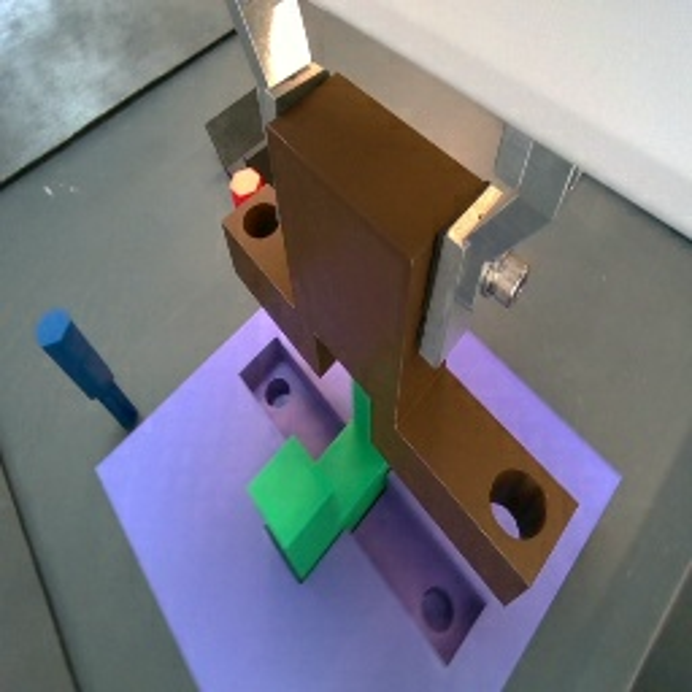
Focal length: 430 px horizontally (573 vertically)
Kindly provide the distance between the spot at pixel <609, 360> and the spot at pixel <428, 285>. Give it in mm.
288
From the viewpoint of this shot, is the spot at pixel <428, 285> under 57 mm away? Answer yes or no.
No.
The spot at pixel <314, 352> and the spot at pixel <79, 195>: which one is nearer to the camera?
spot at pixel <314, 352>
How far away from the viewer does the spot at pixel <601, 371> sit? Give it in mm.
335
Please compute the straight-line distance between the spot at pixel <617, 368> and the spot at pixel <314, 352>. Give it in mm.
268
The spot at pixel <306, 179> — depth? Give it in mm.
133
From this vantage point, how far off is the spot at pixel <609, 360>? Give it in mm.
338
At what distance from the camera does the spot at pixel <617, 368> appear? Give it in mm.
335
